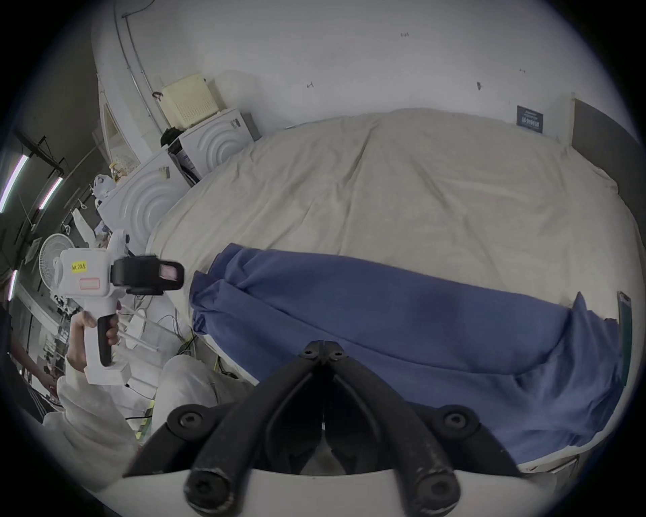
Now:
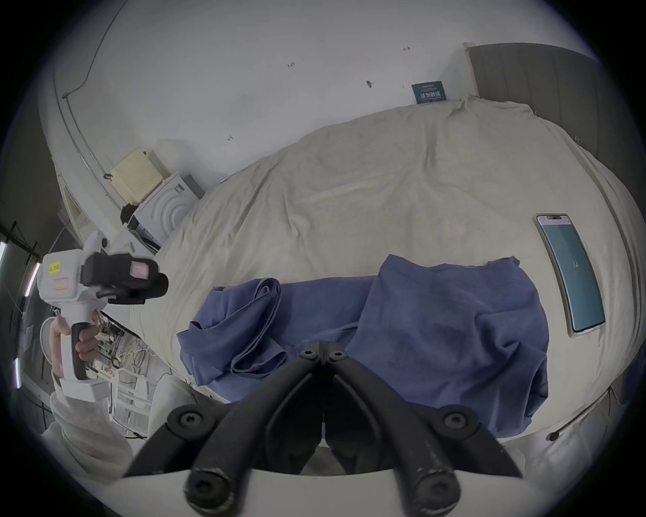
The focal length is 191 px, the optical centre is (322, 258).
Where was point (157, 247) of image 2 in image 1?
[196, 180]
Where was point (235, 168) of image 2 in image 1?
[305, 119]
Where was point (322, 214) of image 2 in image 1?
[485, 210]
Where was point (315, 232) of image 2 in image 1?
[486, 229]
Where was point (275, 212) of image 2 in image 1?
[412, 180]
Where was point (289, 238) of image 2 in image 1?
[451, 222]
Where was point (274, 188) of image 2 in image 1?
[392, 150]
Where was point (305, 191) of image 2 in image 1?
[448, 171]
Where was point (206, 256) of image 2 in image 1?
[290, 201]
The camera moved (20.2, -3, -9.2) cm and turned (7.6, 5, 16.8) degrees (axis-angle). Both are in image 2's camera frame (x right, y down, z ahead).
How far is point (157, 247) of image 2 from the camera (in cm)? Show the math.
In image 1: (196, 180)
Lens distortion: too large to triangulate
Depth ≈ 110.4 cm
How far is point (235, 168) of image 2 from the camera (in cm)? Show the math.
In image 1: (305, 119)
Lens distortion: too large to triangulate
Depth ≈ 128.1 cm
